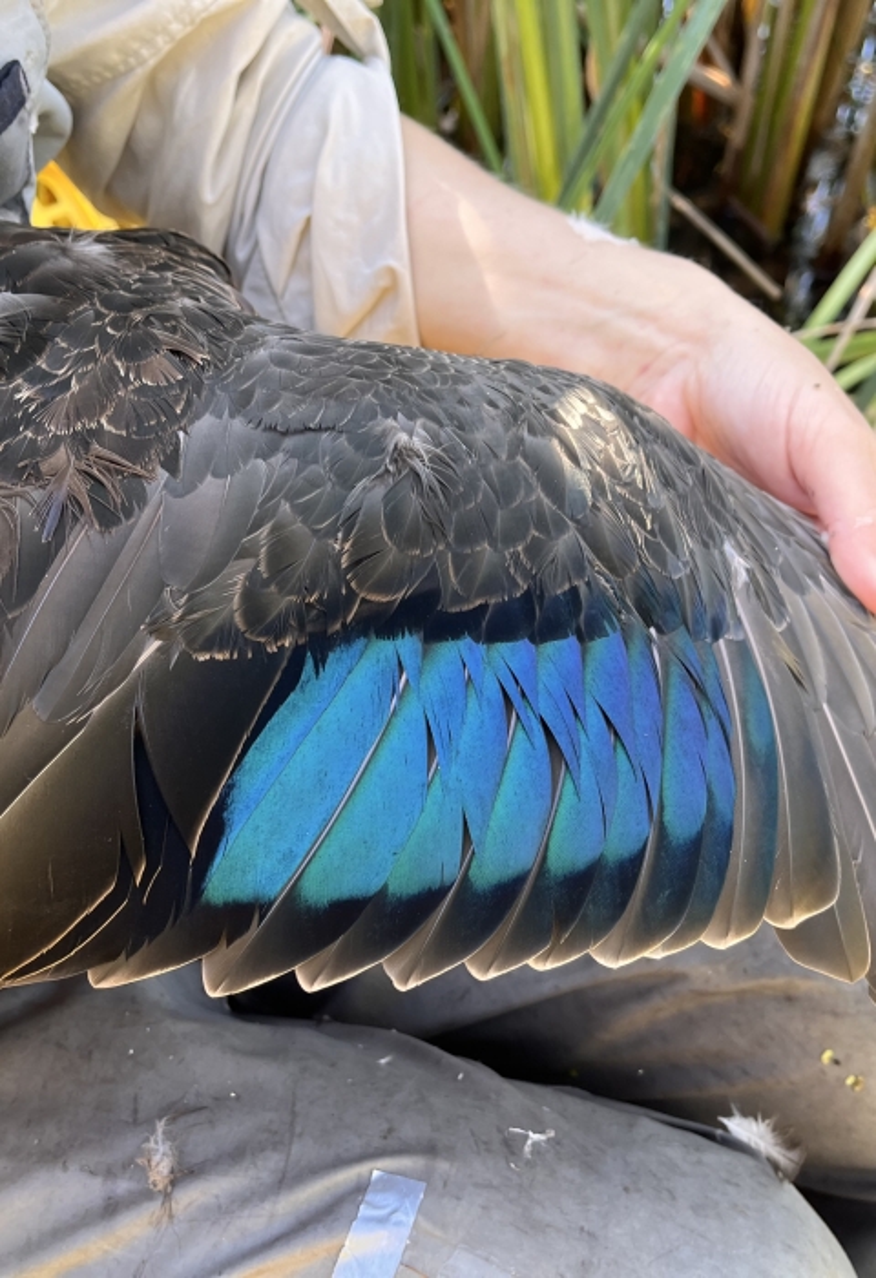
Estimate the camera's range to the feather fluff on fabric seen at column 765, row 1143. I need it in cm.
around 47.3 cm

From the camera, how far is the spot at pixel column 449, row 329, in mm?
around 596 mm

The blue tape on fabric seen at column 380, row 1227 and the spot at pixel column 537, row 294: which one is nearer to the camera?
the blue tape on fabric seen at column 380, row 1227

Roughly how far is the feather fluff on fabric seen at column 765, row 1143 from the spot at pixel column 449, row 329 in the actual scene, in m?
around 0.281 m

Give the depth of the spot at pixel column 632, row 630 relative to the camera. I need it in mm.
around 415 mm

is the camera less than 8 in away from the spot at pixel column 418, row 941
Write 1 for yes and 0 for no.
0

